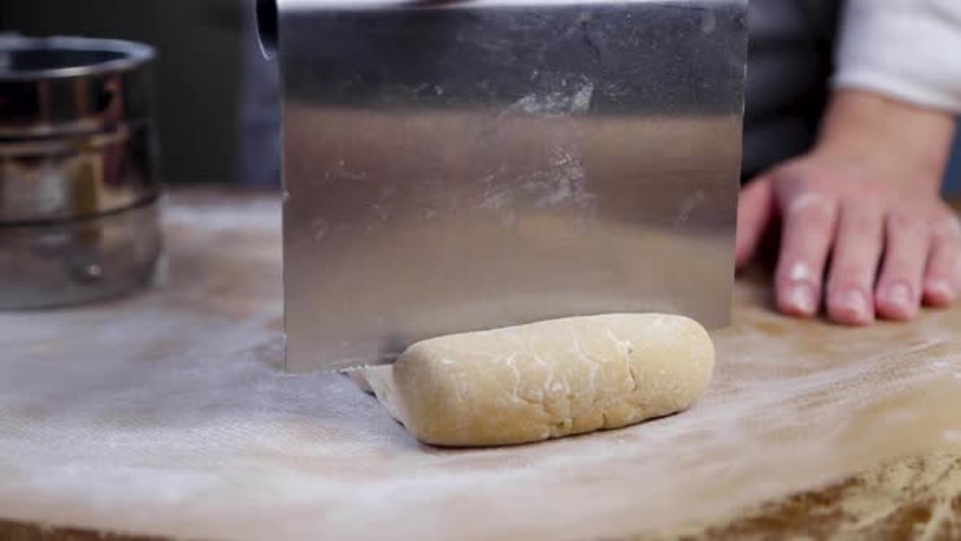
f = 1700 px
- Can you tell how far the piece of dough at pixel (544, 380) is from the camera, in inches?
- 21.5 inches from the camera.
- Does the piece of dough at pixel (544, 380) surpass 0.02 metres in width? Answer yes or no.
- Yes.
